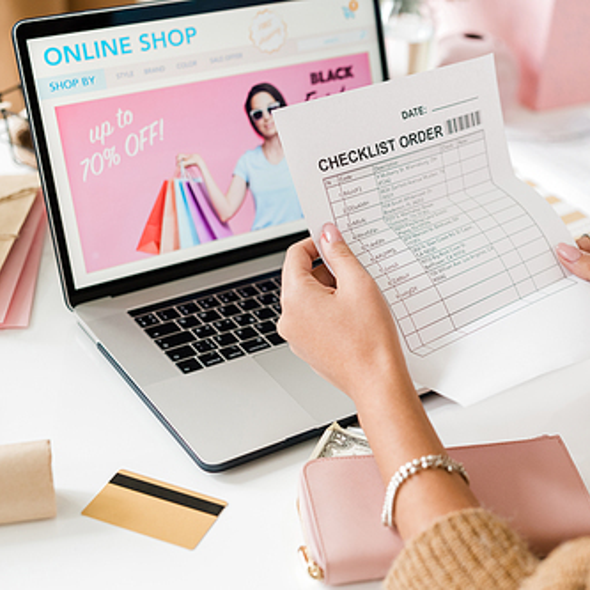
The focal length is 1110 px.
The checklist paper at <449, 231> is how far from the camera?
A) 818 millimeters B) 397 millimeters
A
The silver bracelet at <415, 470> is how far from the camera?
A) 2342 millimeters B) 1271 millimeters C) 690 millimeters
C
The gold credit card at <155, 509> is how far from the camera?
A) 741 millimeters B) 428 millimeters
A
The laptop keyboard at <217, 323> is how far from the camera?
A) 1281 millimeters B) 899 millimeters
B
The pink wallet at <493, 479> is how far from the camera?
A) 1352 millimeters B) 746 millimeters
B
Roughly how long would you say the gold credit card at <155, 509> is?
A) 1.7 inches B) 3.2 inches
B
